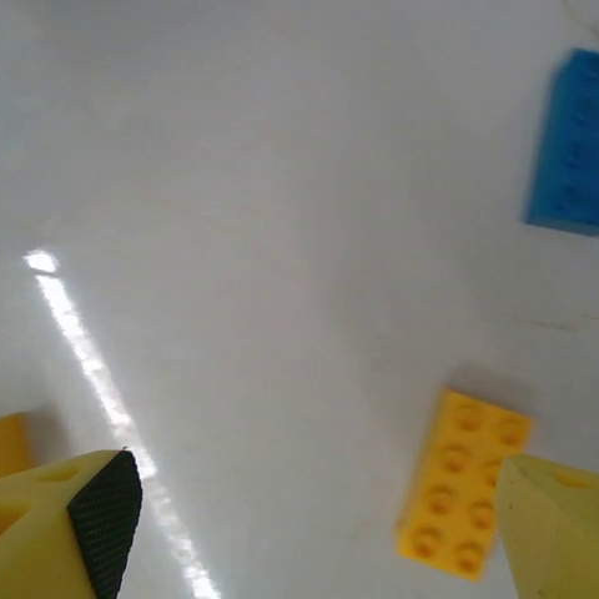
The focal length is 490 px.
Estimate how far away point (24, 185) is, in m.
0.210
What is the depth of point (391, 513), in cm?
19.9
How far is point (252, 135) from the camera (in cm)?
20.4
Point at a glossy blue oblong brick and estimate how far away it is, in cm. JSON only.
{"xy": [590, 140], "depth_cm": 17.7}
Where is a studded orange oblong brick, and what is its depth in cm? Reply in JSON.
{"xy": [464, 499], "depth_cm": 17.8}
